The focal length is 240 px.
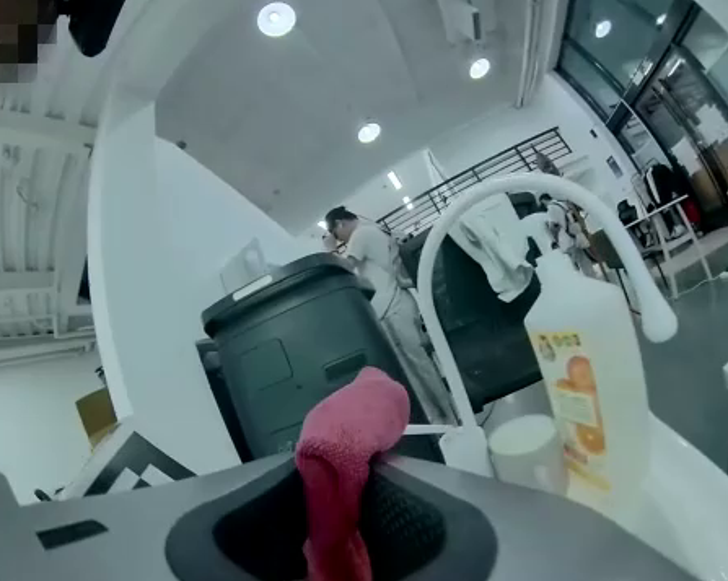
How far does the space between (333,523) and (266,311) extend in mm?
687

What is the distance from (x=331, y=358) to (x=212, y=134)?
533.7cm

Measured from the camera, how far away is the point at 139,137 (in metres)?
0.788

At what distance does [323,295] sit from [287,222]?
20.263 ft

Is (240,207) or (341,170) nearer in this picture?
(240,207)

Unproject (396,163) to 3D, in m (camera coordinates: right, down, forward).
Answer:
(0.883, -3.316, 6.240)

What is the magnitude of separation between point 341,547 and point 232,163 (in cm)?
596.6

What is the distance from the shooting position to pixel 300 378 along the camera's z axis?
64.6cm

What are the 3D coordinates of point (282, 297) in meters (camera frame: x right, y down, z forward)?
(-0.239, 0.016, 0.700)

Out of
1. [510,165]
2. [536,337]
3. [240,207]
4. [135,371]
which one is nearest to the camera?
[536,337]

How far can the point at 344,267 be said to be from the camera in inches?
29.91

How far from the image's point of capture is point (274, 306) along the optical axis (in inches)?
27.41

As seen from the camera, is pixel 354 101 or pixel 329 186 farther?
pixel 329 186

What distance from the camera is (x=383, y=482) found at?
0.233 ft

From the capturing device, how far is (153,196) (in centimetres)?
75.8

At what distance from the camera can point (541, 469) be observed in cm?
19.2

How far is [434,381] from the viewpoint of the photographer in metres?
1.234

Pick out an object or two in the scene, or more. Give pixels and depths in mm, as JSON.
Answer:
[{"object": "tap", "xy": [513, 184], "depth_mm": 200}]
